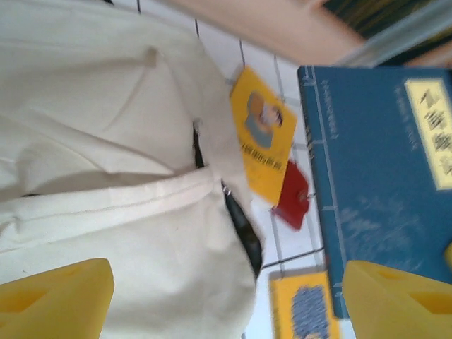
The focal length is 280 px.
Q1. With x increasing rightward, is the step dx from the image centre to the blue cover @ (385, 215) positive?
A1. yes

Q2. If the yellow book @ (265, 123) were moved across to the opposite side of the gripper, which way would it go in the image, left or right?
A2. left

